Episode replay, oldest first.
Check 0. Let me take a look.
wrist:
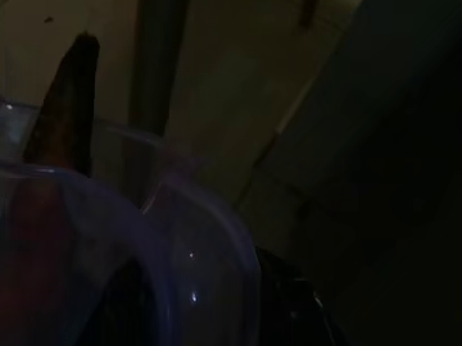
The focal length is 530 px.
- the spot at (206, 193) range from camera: 0.11 m.
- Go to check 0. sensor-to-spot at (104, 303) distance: 0.08 m.
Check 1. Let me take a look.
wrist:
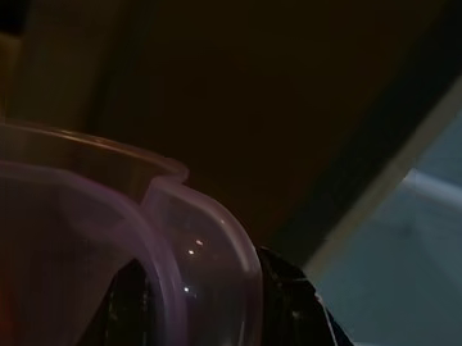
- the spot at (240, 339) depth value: 0.09 m.
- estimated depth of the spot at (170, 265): 0.09 m.
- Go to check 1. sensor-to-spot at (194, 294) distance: 0.09 m.
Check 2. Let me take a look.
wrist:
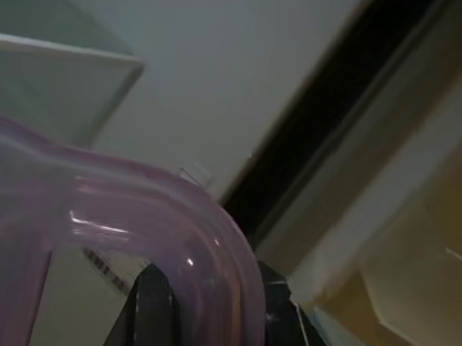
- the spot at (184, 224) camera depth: 0.09 m.
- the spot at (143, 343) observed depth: 0.07 m.
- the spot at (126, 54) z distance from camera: 0.40 m.
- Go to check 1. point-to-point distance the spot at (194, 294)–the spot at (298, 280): 0.02 m.
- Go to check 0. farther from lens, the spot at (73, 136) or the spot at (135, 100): The spot at (135, 100).
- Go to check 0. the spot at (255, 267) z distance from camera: 0.09 m.
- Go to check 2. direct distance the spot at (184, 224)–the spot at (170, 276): 0.01 m.
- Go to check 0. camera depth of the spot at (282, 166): 0.92 m.
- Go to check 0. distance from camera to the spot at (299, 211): 0.90 m.
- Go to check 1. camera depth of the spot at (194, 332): 0.09 m.
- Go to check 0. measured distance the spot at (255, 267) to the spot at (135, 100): 0.51 m.
